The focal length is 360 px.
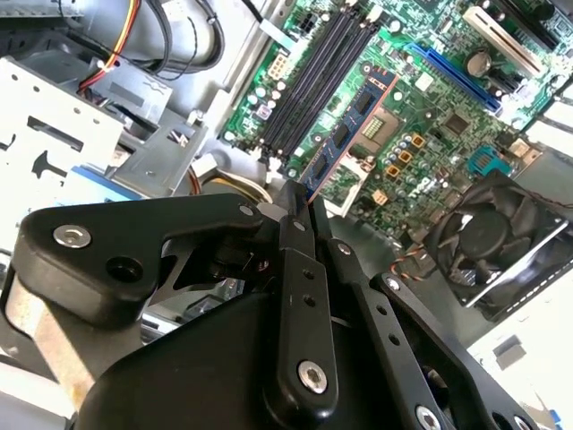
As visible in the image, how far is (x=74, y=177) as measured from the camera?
0.192 m

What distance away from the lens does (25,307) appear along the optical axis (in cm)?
6.8

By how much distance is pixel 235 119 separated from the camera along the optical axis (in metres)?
0.330

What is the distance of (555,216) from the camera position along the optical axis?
236mm

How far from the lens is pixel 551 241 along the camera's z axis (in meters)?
0.243

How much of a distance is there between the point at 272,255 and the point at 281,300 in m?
0.028

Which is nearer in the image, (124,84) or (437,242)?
(124,84)

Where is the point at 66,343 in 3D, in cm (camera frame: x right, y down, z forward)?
(-3.9, 2.3, 6.2)

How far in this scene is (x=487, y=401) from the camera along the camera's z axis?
7.7 centimetres

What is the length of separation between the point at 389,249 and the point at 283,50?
232mm

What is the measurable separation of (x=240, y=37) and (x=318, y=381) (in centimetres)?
31.0

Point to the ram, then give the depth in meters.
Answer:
[346,133], 0.146 meters

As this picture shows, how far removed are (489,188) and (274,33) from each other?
0.222 m

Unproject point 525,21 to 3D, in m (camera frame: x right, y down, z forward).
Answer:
(0.197, -0.158, 0.288)

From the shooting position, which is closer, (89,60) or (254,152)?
(89,60)

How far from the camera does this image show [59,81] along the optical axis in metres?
0.256

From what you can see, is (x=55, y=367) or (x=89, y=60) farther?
(x=89, y=60)

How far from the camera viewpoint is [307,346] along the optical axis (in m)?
0.069
